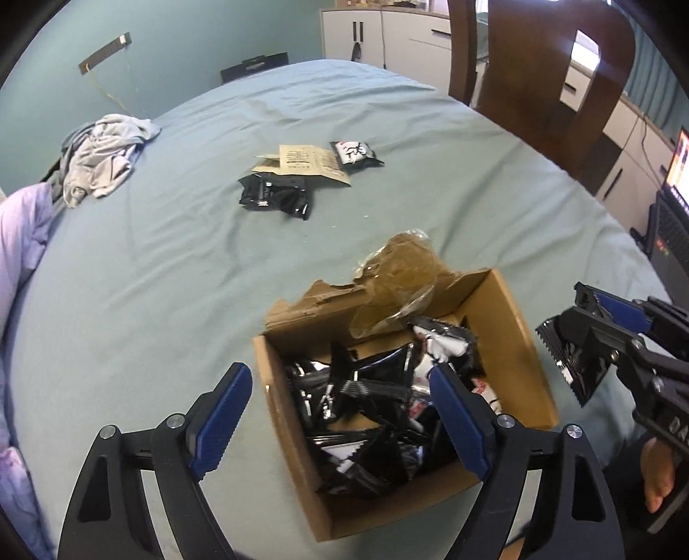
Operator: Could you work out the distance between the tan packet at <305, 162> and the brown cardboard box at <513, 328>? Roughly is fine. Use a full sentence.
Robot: The direct distance between the tan packet at <305, 162> and the brown cardboard box at <513, 328> works out to 28 cm.
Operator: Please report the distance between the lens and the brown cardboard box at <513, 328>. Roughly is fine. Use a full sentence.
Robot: The photo places the brown cardboard box at <513, 328> at a depth of 17 cm.
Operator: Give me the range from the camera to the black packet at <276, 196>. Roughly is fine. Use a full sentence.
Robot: The black packet at <276, 196> is at a depth of 27 cm.
